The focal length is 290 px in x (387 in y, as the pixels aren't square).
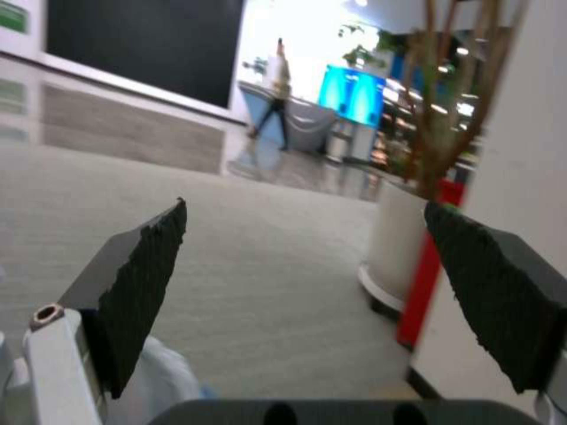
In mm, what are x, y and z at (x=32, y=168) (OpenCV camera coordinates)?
(-1345, -184, 1510)

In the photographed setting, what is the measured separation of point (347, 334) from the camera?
45.19 inches

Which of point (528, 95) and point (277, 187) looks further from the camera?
point (277, 187)

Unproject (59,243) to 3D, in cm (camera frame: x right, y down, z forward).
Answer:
(-85.4, 8.5, 107.9)

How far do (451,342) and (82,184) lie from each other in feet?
5.940

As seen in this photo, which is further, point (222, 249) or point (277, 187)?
point (277, 187)

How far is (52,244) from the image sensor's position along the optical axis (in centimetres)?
106.6

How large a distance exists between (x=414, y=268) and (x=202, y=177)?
156.2cm

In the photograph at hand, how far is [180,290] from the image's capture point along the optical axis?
1079 millimetres

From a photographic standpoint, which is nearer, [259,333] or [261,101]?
[259,333]

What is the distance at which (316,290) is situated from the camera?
53.76 inches

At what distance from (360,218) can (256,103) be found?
99.87 inches

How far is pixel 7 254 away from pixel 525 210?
64.04 inches

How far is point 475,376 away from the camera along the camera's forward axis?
0.873 m

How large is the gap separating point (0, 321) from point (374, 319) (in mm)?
1304

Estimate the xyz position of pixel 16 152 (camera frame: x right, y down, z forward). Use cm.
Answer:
(-152.2, -26.4, 160.6)

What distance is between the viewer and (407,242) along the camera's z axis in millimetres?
1329

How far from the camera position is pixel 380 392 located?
0.923m

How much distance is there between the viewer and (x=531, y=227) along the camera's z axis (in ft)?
2.524

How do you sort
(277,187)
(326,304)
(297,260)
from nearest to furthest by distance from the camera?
(326,304) < (297,260) < (277,187)

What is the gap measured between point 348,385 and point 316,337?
7.48 inches

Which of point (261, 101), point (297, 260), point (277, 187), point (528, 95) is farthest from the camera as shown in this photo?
point (261, 101)

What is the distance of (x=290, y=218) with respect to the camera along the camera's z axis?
2082 mm
